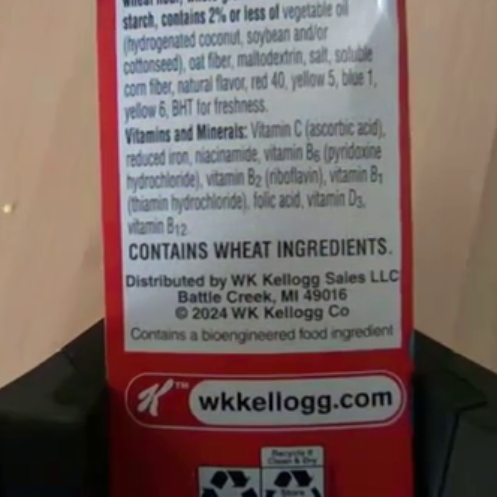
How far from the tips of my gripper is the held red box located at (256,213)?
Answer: I'd put it at 4.9 centimeters.
